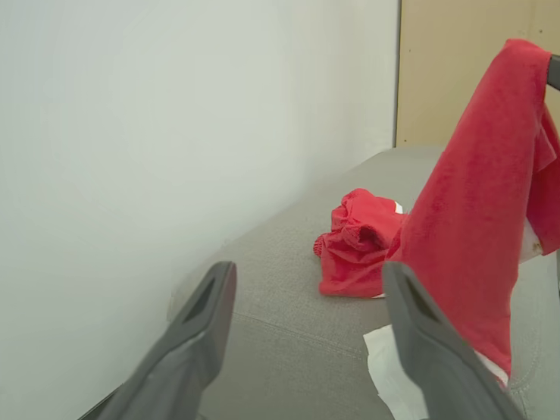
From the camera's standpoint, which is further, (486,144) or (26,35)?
(26,35)

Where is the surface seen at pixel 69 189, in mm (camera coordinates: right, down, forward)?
(-346, -34, 646)

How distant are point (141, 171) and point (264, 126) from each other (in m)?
0.397

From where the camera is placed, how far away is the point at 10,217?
22.89 inches

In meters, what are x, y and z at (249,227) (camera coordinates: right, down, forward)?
(-0.082, 0.051, 1.045)

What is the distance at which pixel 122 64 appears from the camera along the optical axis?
68.1 centimetres

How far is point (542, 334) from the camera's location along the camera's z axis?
39.2cm

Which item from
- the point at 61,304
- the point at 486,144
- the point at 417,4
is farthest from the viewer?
the point at 417,4

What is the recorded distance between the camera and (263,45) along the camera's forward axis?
3.218ft

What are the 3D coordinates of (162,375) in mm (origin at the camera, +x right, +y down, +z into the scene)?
(-22, 32, 73)

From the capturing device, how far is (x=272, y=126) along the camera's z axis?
106.7 centimetres

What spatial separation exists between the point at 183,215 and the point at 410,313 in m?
0.808

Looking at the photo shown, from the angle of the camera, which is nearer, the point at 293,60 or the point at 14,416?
the point at 14,416

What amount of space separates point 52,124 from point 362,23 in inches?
47.18

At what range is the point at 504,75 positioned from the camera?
238 mm

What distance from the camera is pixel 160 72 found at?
2.444 ft

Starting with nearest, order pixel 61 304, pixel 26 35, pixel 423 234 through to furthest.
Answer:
pixel 423 234 → pixel 26 35 → pixel 61 304

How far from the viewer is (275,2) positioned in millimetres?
990

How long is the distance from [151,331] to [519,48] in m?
0.819

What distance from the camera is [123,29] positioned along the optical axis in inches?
26.43

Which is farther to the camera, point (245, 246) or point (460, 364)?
point (245, 246)

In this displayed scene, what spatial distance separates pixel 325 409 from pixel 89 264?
1.619ft

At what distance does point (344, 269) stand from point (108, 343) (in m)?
0.528
